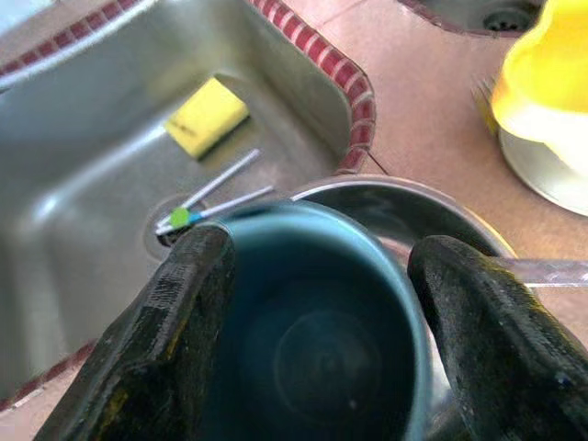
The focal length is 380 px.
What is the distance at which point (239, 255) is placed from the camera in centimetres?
12.1

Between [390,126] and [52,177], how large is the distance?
0.427m

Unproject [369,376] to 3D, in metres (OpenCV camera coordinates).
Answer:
(0.027, 0.058, 0.134)

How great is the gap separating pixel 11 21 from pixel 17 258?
0.263 metres

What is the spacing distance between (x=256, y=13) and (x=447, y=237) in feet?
1.034

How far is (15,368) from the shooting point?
1.130 ft

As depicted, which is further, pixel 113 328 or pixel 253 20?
pixel 253 20

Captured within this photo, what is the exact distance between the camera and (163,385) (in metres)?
0.059

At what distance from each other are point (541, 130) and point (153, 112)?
441mm

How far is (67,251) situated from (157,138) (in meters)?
0.179

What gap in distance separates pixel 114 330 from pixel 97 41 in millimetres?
406

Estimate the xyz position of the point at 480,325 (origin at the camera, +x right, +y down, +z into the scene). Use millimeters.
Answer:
(35, 20, 69)

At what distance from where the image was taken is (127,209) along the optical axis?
46.2 centimetres

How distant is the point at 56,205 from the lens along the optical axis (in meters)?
0.466

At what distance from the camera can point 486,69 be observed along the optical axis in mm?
227

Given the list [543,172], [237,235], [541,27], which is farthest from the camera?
[543,172]

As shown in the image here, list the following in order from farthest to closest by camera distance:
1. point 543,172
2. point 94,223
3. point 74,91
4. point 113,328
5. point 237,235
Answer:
1. point 94,223
2. point 74,91
3. point 543,172
4. point 237,235
5. point 113,328

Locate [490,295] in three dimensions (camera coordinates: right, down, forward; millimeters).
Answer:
(36, 14, 68)

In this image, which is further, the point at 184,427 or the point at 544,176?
the point at 544,176

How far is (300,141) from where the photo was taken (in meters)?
0.407

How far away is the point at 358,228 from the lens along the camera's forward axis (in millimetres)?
97

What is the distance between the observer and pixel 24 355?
1.181ft

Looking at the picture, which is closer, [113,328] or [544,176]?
[113,328]
